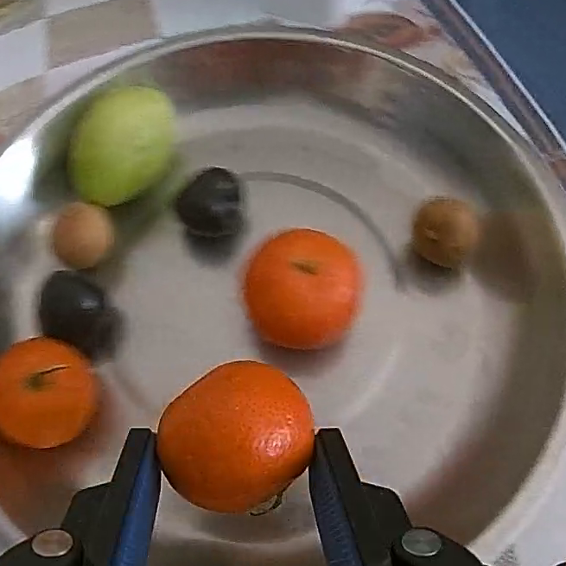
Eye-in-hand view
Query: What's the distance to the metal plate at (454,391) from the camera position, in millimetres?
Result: ~169 millimetres
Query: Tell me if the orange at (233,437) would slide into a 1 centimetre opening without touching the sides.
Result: No
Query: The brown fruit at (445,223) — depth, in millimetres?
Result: ~172 millimetres
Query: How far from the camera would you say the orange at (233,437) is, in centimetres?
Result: ~10.4 centimetres
